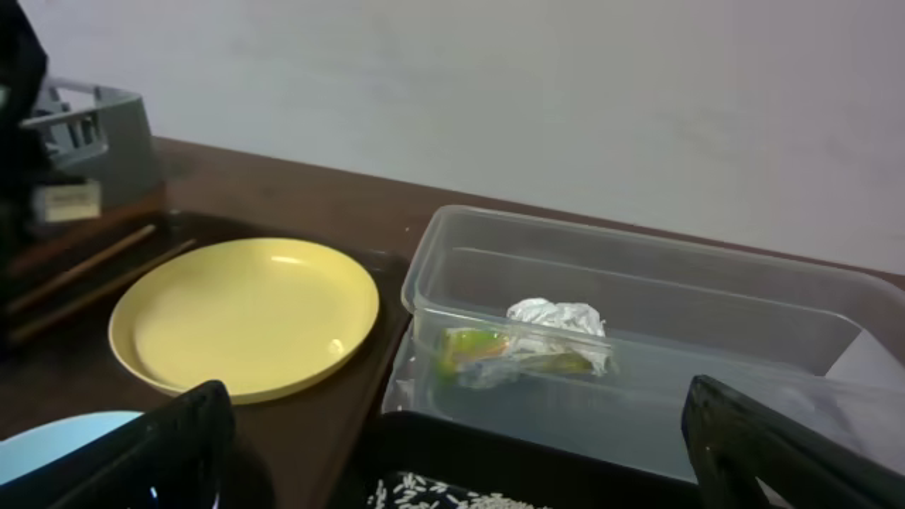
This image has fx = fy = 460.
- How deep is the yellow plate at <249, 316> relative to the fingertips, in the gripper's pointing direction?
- 23.3 centimeters from the fingertips.
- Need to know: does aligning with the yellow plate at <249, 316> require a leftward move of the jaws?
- Yes
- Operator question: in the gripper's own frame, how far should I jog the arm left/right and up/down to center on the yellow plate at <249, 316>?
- It's 15.8 centimeters to the left and 12.3 centimeters down.
